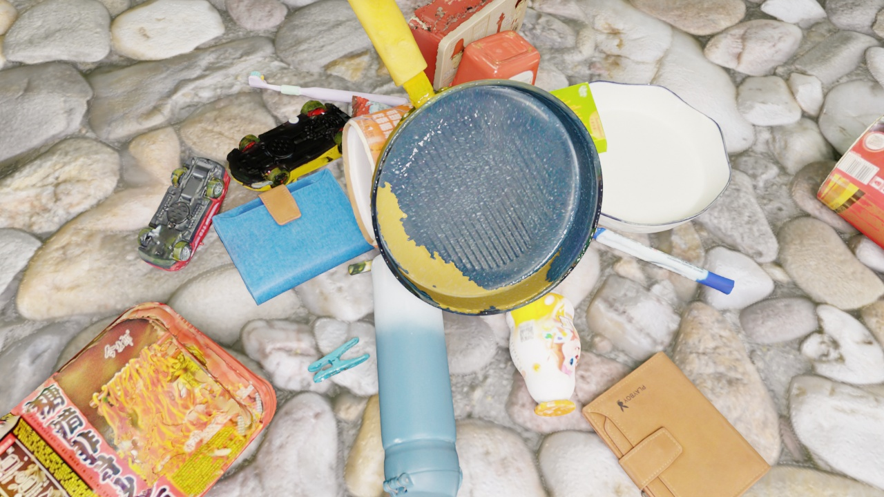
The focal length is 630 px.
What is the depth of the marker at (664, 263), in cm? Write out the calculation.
Edge pixels: (595, 232), (733, 288)
Actual span across the view ~ 15.3 cm
Span in pixels = sqrt((733 - 595)**2 + (288 - 232)**2) = 149 px
Distance = focal length * actual span / span in pixels = 630 * 15.3 / 149 = 64.7 cm
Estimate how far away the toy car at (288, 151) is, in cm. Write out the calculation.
Edge pixels: (235, 179), (349, 115)
Actual span across the view ~ 14.2 cm
Span in pixels = sqrt((349 - 235)**2 + (179 - 115)**2) = 131 px
Distance = focal length * actual span / span in pixels = 630 * 14.2 / 131 = 68.3 cm
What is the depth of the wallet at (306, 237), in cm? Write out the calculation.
Edge pixels: (230, 258), (349, 201)
Actual span across the view ~ 13.3 cm
Span in pixels = sqrt((349 - 230)**2 + (258 - 201)**2) = 132 px
Distance = focal length * actual span / span in pixels = 630 * 13.3 / 132 = 63.5 cm
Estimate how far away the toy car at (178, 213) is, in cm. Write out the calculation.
Edge pixels: (213, 160), (155, 267)
Actual span across the view ~ 12.2 cm
Span in pixels = sqrt((213 - 155)**2 + (267 - 160)**2) = 122 px
Distance = focal length * actual span / span in pixels = 630 * 12.2 / 122 = 63.0 cm
